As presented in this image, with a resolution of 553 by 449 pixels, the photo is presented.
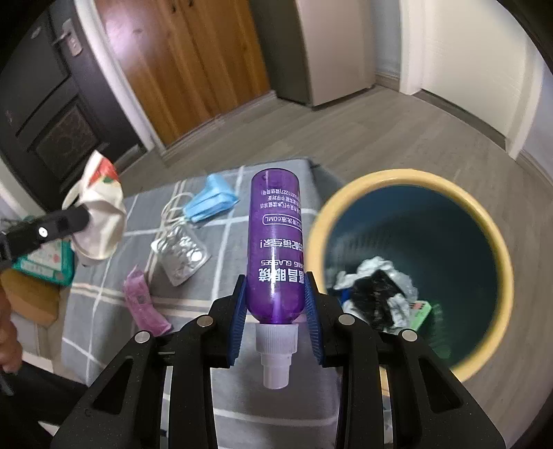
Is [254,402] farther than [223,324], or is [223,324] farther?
[254,402]

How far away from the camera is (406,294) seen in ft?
1.093

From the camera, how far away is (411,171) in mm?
232

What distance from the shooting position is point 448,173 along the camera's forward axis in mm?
542

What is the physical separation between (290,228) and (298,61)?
3.041ft

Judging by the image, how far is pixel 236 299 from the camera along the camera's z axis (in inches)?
3.68

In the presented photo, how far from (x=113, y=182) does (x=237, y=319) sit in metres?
0.140

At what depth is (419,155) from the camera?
61.0 cm

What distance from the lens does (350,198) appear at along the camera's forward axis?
234mm

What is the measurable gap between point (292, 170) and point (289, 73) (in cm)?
79.6

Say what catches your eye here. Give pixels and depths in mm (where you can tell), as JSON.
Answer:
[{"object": "crumpled wrapper", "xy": [100, 211], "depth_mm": 118}, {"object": "bin", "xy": [498, 249]}, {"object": "blue face mask", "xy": [211, 199], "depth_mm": 278}, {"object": "pink sachet", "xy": [143, 302], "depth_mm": 224}, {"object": "grey checked cloth", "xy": [114, 276], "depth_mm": 280}, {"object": "purple bottle", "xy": [277, 242], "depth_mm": 107}]

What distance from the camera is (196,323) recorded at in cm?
7.5

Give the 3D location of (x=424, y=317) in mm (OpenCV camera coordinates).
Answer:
(267, 161, 292)

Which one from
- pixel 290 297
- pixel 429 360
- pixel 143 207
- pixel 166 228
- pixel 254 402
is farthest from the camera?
pixel 143 207

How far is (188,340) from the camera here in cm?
6.5

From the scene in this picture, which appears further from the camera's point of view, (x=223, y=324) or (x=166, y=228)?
(x=166, y=228)

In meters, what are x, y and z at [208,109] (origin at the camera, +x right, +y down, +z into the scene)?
(-0.297, -0.522, 0.793)

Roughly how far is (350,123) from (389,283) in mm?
707
